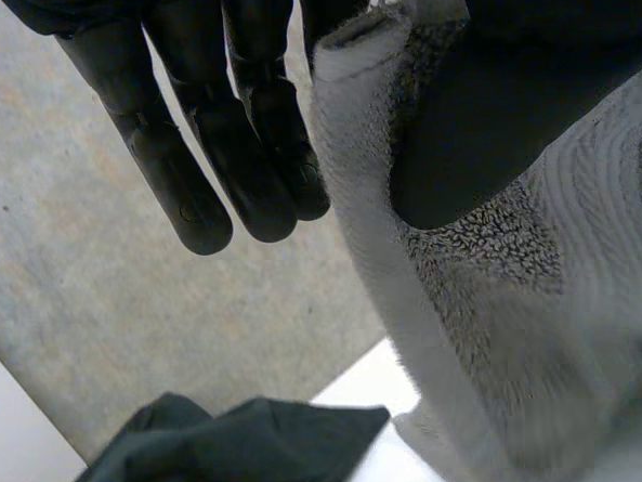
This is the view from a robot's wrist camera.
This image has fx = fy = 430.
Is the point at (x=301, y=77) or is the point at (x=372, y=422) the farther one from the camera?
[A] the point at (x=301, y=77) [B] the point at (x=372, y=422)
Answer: [A]
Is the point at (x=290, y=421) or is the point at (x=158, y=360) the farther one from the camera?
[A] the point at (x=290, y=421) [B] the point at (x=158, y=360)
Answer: [B]
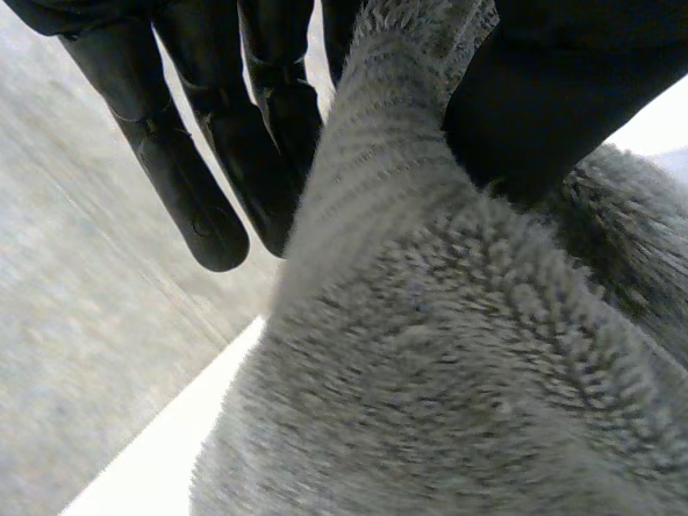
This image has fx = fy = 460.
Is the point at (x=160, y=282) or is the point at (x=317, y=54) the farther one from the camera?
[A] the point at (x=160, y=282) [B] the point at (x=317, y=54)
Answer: [B]
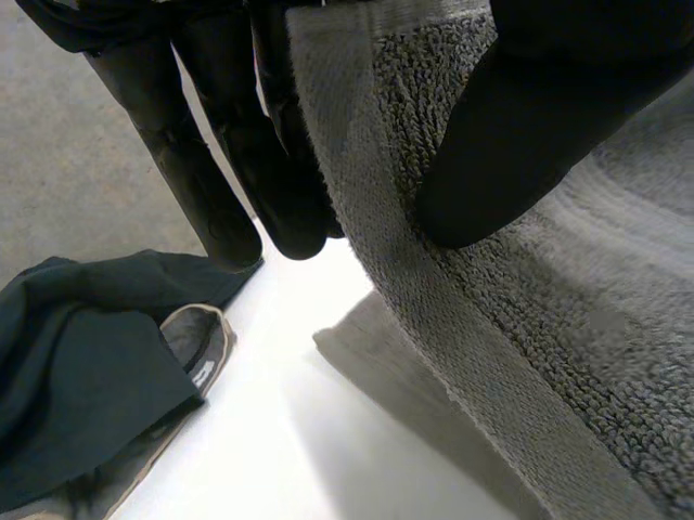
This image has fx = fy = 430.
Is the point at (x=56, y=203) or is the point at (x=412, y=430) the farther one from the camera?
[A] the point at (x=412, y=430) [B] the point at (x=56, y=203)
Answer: [B]
